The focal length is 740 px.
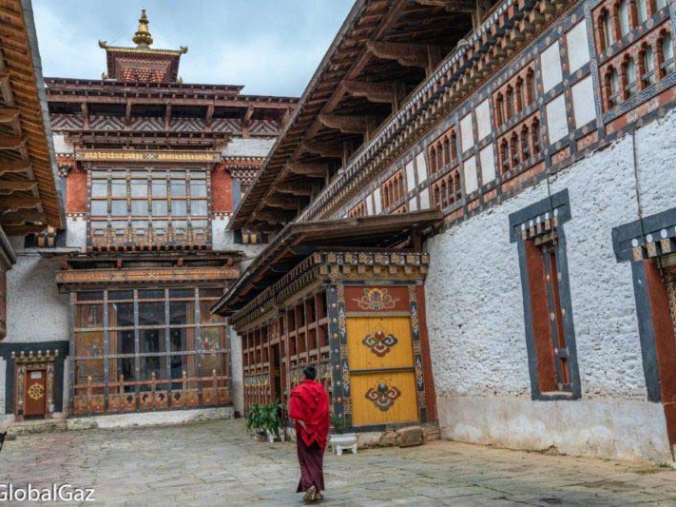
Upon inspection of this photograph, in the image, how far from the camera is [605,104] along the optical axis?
7470 mm

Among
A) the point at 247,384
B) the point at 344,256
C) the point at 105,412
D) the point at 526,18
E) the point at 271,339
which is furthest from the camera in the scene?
the point at 105,412

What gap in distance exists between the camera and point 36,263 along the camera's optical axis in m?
22.0

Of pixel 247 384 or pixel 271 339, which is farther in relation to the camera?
pixel 247 384

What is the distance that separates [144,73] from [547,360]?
23239 millimetres

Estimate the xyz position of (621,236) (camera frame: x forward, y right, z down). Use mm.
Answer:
(7165, 2755, -166)

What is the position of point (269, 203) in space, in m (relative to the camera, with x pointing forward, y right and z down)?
(19.97, -1.85, -1.36)

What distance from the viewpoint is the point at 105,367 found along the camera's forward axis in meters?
21.0

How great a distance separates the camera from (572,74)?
7995mm

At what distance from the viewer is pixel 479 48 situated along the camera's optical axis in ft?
31.2

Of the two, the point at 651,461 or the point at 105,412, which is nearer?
the point at 651,461

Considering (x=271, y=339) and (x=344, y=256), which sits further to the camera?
(x=271, y=339)

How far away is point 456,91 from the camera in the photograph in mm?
10291

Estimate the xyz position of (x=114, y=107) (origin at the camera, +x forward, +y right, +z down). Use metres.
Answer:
(24.14, -7.28, -4.74)

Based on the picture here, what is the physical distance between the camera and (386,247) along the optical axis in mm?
11978

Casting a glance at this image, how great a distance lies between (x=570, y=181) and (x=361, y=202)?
6796 millimetres

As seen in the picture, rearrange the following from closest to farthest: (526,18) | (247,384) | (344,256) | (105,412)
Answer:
(526,18) < (344,256) < (247,384) < (105,412)

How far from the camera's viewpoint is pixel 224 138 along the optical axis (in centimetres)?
2408

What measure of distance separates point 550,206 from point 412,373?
3.55m

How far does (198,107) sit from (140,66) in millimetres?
4910

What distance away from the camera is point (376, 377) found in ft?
34.1

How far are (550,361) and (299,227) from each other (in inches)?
146

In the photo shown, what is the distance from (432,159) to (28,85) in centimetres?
630
